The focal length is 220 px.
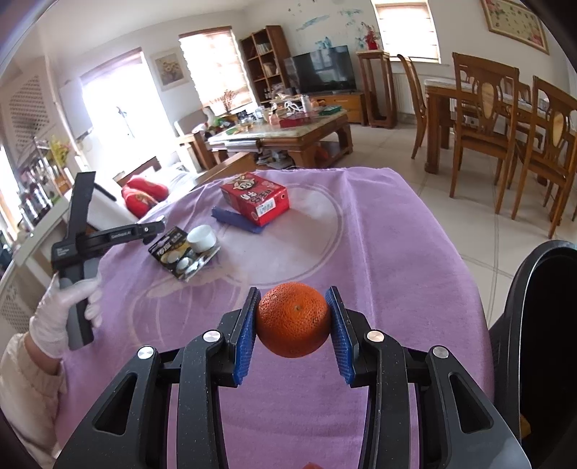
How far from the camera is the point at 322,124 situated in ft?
5.34

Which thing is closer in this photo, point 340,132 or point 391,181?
point 391,181

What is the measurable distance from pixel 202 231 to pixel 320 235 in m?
0.14

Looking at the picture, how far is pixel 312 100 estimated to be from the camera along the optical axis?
1788mm

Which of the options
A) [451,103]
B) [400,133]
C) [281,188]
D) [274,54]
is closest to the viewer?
[281,188]

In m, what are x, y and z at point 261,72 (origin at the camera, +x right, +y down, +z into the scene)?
(-0.526, -3.146, 3.254)

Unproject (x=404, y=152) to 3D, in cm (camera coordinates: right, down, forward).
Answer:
(114.1, -88.7, 188.3)

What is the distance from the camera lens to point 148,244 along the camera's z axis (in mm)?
313

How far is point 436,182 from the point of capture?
143.1cm

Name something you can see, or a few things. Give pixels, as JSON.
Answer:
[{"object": "black bin", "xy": [541, 324]}]

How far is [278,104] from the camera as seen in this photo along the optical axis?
6.726 ft

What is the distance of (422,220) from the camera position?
205mm

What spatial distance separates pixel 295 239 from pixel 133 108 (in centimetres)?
359.5

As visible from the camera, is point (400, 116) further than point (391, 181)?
Yes

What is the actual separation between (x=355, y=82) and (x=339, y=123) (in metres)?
1.47

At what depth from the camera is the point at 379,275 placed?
0.561 feet

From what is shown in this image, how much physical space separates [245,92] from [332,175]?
426.8 cm

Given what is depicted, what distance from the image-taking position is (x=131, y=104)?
2.17 metres
